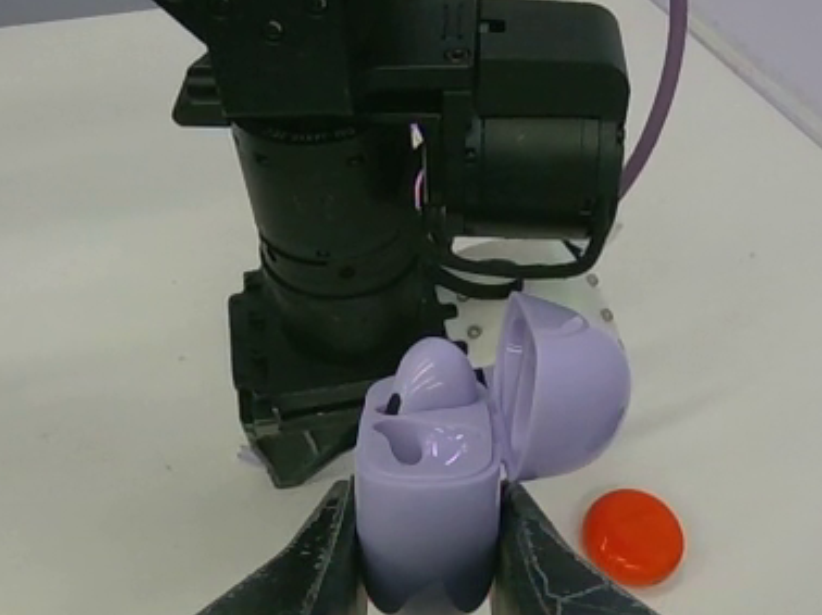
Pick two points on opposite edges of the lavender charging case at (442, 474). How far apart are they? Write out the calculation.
Real size ≈ 4.7 cm
Opposite edges: (365, 571), (573, 312)
Size in the image = √((573 − 365)² + (571 − 312)²) = 332 px
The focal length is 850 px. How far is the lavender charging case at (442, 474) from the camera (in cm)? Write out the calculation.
Distance = focal length × real size ÷ size in the image = 850 × 4.7 ÷ 332 = 12.0 cm
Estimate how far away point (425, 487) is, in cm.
10.8
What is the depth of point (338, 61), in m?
0.213
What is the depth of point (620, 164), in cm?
25.0
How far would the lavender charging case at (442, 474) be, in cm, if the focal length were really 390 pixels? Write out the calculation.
Distance = focal length × real size ÷ size in the image = 390 × 4.7 ÷ 332 = 5.5 cm
